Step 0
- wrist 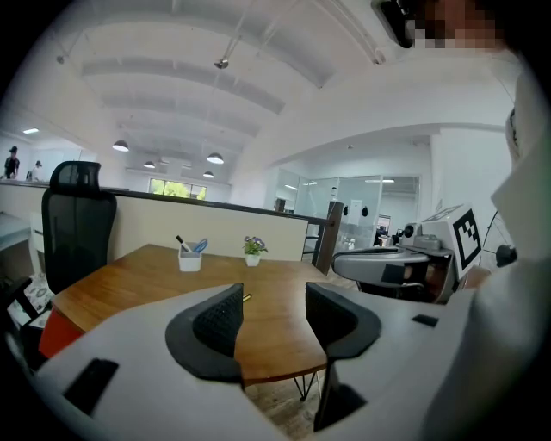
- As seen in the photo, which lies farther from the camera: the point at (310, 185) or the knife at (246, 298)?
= point at (310, 185)
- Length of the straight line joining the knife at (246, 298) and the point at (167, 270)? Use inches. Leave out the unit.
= 14.0
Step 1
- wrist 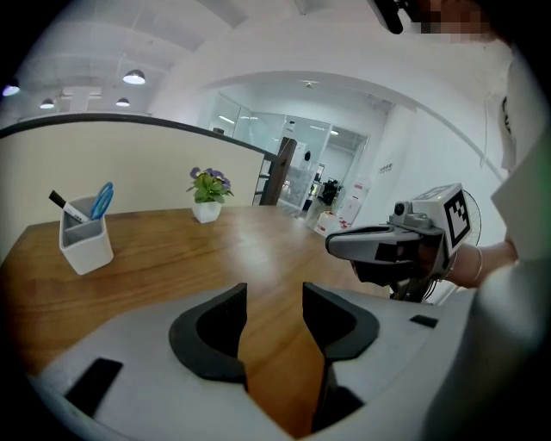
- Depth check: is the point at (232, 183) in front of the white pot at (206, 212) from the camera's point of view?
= No
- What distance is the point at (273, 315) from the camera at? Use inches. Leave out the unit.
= 7.0
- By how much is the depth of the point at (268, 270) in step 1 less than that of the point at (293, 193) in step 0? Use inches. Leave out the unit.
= 162.8
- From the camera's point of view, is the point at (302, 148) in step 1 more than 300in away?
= No
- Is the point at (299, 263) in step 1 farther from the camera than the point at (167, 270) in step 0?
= No
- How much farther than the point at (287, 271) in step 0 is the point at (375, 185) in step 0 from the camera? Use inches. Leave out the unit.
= 84.9
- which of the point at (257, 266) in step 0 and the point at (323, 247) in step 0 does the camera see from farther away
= point at (323, 247) in step 0
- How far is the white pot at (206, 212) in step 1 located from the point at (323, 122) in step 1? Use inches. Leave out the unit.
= 141.6
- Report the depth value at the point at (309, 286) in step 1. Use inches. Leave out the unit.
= 3.7
